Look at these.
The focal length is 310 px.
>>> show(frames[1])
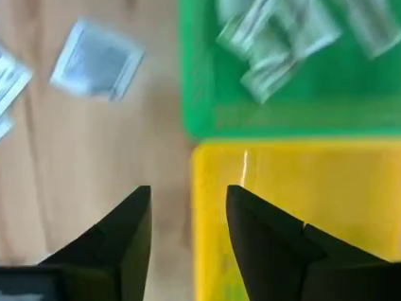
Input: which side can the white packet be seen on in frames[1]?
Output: left
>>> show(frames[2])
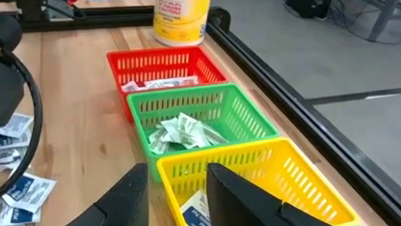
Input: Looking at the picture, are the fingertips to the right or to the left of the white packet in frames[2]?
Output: right
